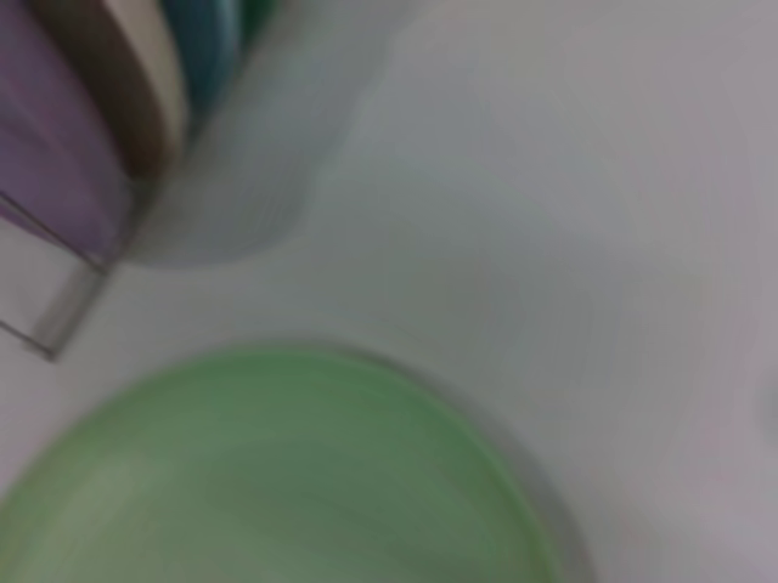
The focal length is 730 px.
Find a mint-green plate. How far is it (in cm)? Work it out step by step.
Position in the image: (269, 475)
Endpoints: (34, 465), (501, 465)
Span in the image = 501 − 34 = 467 px
Real span ≈ 16.2 cm
Distance = focal length × real span / span in the image = 730 × 16.2 / 467 = 25.3 cm
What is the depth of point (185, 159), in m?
0.310
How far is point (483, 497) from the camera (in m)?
0.225
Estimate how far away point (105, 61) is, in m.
0.216
